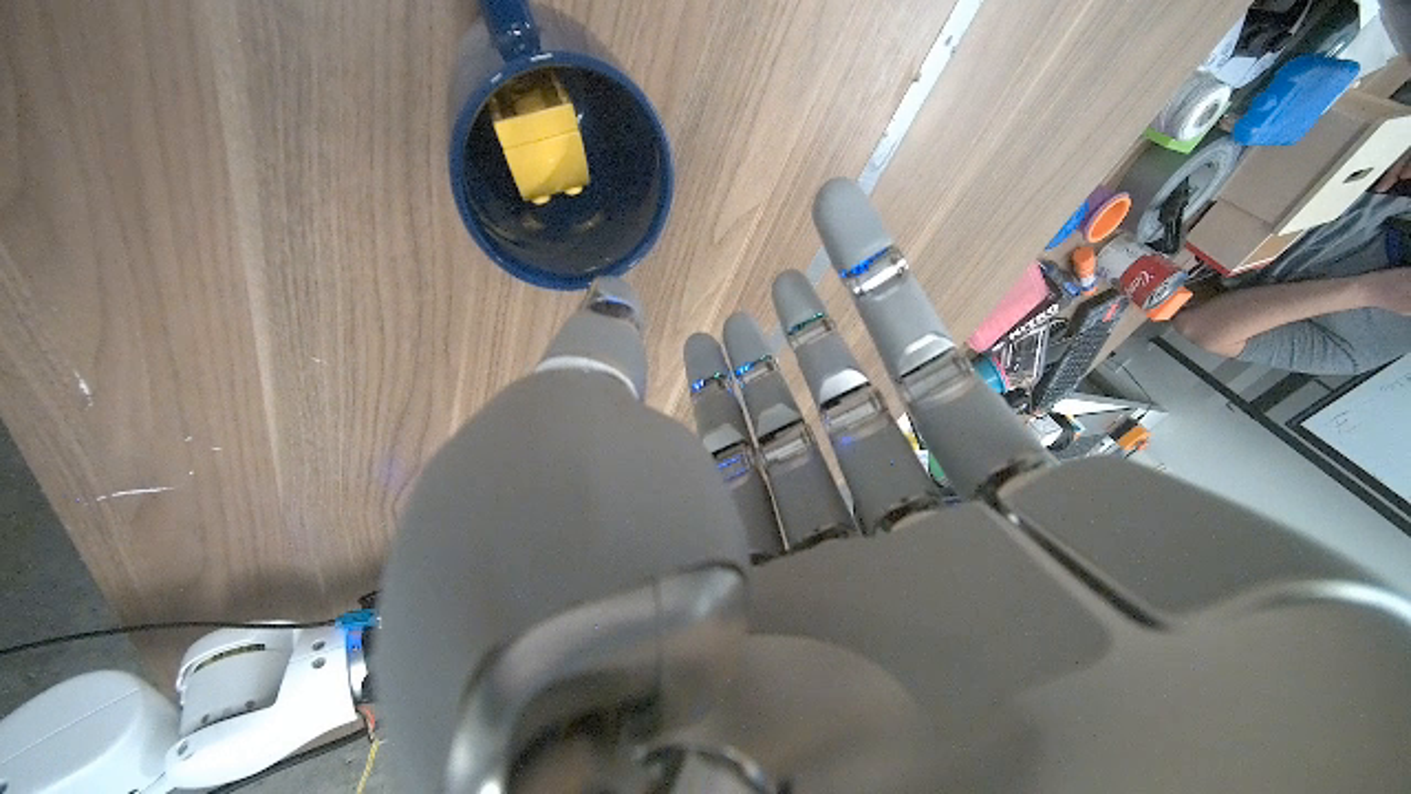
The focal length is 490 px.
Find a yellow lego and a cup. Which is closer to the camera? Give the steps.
Yellow lego: at (532, 109), depth ≈ 19.6 cm
Cup: at (565, 241), depth ≈ 22.5 cm
Comparison: 19.6 < 22.5
Closer: yellow lego
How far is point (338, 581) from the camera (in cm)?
44.7
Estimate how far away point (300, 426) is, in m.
0.328
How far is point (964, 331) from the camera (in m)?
0.552
